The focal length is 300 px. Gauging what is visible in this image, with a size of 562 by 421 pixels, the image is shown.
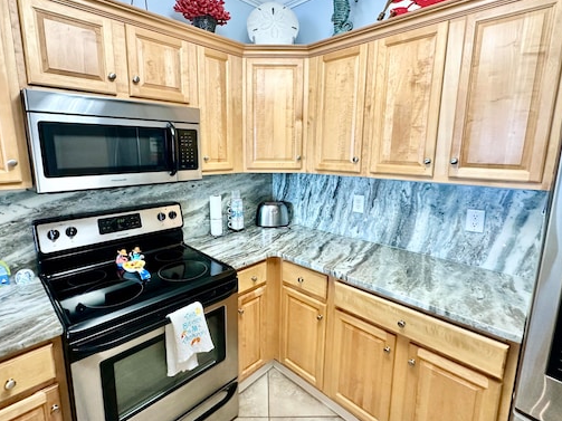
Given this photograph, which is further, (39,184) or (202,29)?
(202,29)

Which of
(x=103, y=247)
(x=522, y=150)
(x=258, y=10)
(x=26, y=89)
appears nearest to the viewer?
(x=26, y=89)

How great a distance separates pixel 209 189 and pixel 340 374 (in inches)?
56.9

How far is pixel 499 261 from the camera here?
1.61 metres

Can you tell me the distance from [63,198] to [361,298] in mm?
1622

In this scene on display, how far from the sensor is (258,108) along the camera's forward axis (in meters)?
1.92

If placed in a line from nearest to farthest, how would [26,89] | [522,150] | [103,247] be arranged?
[26,89]
[522,150]
[103,247]

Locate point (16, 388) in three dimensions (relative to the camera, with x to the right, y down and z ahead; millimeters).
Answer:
(-900, 600, 982)

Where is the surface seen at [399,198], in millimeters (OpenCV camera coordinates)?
(738, -83, 1916)

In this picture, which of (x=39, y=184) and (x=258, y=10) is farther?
(x=258, y=10)

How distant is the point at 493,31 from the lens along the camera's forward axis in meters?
1.26

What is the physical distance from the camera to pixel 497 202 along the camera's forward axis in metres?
1.58

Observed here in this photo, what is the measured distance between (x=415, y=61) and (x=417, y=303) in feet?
3.74

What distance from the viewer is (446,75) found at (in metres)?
1.39

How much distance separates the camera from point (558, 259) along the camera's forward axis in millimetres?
933

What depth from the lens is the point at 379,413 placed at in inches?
63.5

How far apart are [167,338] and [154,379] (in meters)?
0.20

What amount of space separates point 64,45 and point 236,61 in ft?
3.06

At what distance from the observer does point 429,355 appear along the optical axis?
1.37 m

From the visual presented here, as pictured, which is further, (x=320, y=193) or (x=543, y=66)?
(x=320, y=193)

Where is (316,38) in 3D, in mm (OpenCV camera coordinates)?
(254, -1258, 2134)

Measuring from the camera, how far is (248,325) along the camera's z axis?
1880 millimetres

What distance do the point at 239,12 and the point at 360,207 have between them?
1.67 m
